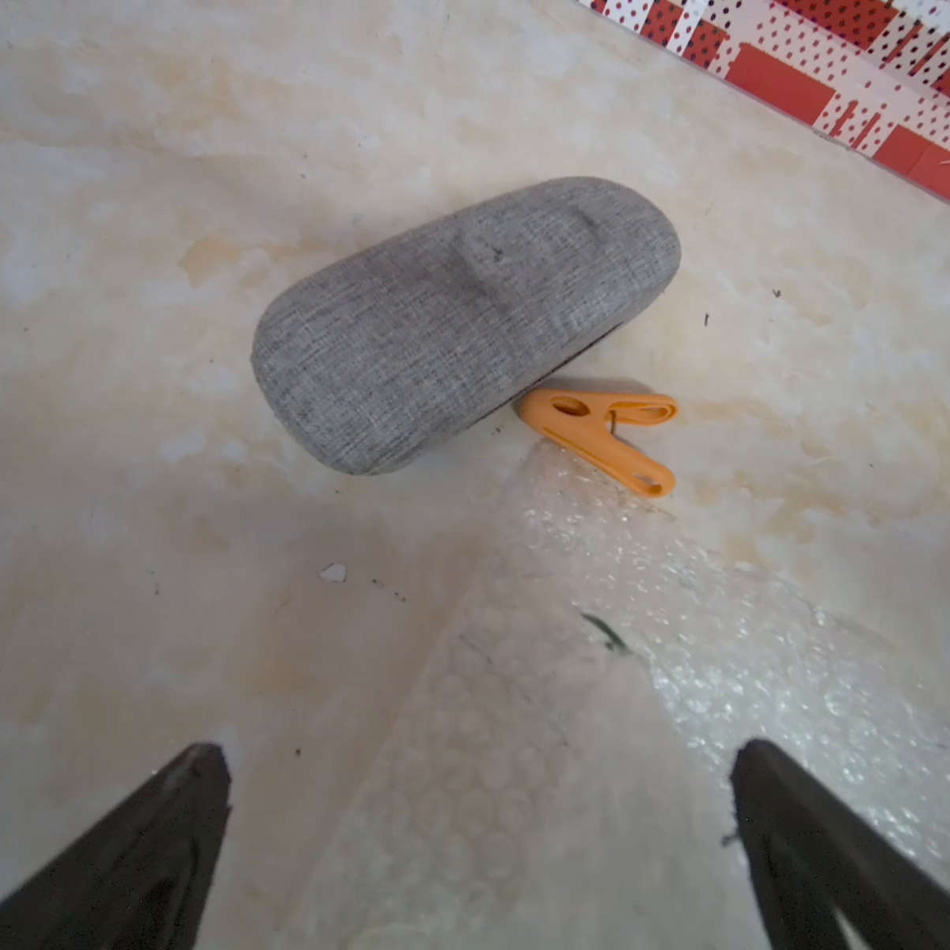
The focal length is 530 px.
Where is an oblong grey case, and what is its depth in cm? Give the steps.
Pixel: (433, 324)
Edges: (418, 227), (518, 394)
Apparent span = √((518 - 418)² + (394 - 227)²) = 195 px
Actual span ≈ 5.7 cm
Distance = focal length × actual span / apparent span = 530 × 5.7 / 195 = 15.5 cm
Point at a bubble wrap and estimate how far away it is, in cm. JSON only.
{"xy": [539, 822], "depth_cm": 14.8}
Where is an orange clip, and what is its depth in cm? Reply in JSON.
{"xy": [571, 417], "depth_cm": 18.5}
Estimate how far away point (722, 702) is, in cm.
17.4
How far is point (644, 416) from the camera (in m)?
0.197
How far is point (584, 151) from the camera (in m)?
0.250
